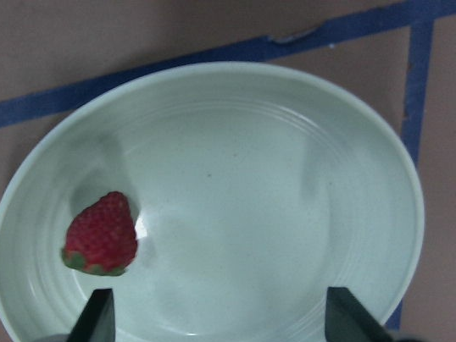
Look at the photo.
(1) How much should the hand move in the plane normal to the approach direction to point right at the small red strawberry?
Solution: Left 4.8cm; up 2.0cm
